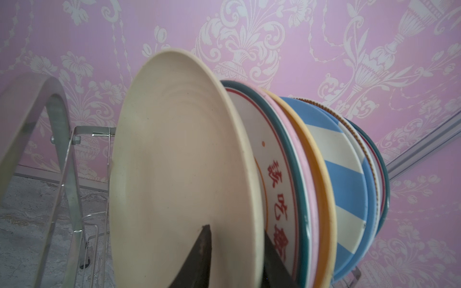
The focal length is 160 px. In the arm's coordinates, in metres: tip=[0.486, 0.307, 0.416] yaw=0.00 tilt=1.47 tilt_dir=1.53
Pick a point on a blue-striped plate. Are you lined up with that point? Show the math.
Blue-striped plate: pixel (343, 163)
Spot straight below the gripper: (226, 236)
Gap right in the image ≈ 0.100 m
Gap up in the image ≈ 0.064 m
Image right, in the arm's axes = (cos(yaw), sin(yaw)) = (cos(0.00), sin(0.00)) = (1.000, 0.000)
Image up, in the arm's axes = (-sin(yaw), cos(yaw)) = (0.000, 1.000)
Move = gap right × image right + gap up × image up = 0.100 × (1.000, 0.000) + 0.064 × (0.000, 1.000) = (0.100, 0.064) m
New position = tip + move = (0.486, 0.307) + (0.100, 0.064) = (0.586, 0.371) m
Distance to move = √(0.100² + 0.064²) = 0.119 m
Lined up (within 0.02 m)? 0.119 ≥ 0.02, so no
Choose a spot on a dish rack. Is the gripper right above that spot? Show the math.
Dish rack: pixel (40, 93)
Spot straight below the gripper: (226, 236)
Gap right in the image ≈ -0.128 m
Gap up in the image ≈ 0.043 m
Image right, in the arm's axes = (cos(yaw), sin(yaw)) = (cos(0.00), sin(0.00)) = (1.000, 0.000)
Image up, in the arm's axes = (-sin(yaw), cos(yaw)) = (0.000, 1.000)
Move = gap right × image right + gap up × image up = -0.128 × (1.000, 0.000) + 0.043 × (0.000, 1.000) = (-0.128, 0.043) m
New position = tip + move = (0.486, 0.307) + (-0.128, 0.043) = (0.358, 0.350) m
Distance to move = √((-0.128)² + 0.043²) = 0.135 m
Lined up (within 0.02 m)? 0.135 ≥ 0.02, so no
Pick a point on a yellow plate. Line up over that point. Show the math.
Yellow plate: pixel (322, 183)
Spot straight below the gripper: (226, 236)
Gap right in the image ≈ 0.041 m
Gap up in the image ≈ 0.015 m
Image right, in the arm's axes = (cos(yaw), sin(yaw)) = (cos(0.00), sin(0.00)) = (1.000, 0.000)
Image up, in the arm's axes = (-sin(yaw), cos(yaw)) = (0.000, 1.000)
Move = gap right × image right + gap up × image up = 0.041 × (1.000, 0.000) + 0.015 × (0.000, 1.000) = (0.041, 0.015) m
New position = tip + move = (0.486, 0.307) + (0.041, 0.015) = (0.527, 0.322) m
Distance to move = √(0.041² + 0.015²) = 0.044 m
Lined up before moving (within 0.02 m)? 0.044 ≥ 0.02, so no
